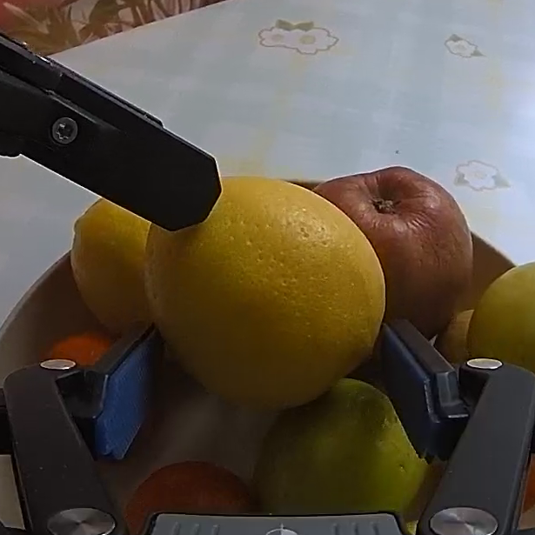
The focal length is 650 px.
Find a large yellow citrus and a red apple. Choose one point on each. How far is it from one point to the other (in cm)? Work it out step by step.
Large yellow citrus: pixel (267, 297), depth ≈ 12.3 cm
Red apple: pixel (407, 216), depth ≈ 19.4 cm
Difference in the image plane ≈ 4.3 cm
Depth difference = 19.4 - 12.3 = 7.1 cm
Total distance = √(difference in the image plane² + depth difference²) = √(4.3² + 7.1²) = 8.3 cm
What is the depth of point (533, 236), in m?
0.267
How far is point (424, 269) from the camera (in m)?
0.189
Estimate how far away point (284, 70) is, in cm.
35.7
